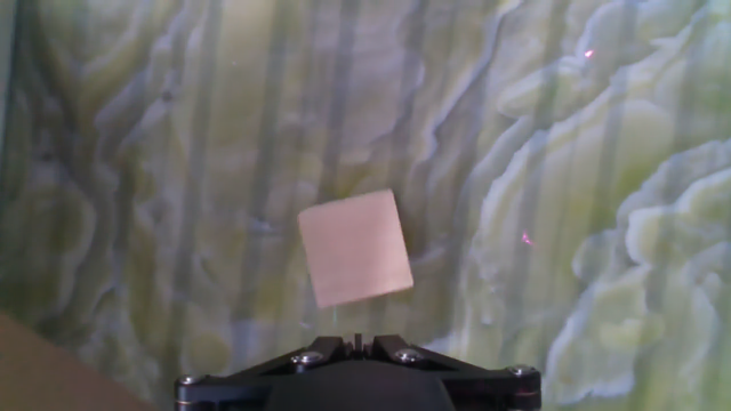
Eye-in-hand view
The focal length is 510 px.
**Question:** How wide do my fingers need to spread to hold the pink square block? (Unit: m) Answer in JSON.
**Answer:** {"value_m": 0.05}

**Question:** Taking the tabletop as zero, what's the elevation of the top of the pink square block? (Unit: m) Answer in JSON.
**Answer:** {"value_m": 0.05}

